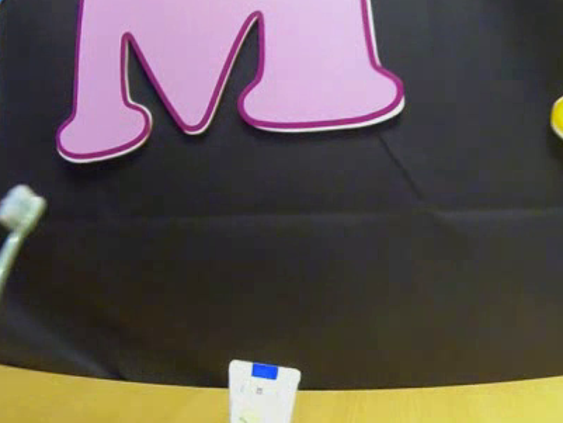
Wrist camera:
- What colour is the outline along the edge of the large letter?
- Dark magenta, with a white border
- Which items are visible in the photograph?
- A large letter cut-out, a toothbrush, a white object with a blue patch, a dark covering, part of a yellow item and a pale wooden surface are visible.
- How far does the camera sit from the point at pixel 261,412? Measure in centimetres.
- Approximately 25.9 cm.
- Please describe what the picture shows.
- The picture shows a dark, creased covering bearing a large decorative letter M, with a toothbrush at the left edge and a white object with a blue patch at the bottom edge, near a light wooden surface.
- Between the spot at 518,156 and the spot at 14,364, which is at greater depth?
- The spot at 14,364.
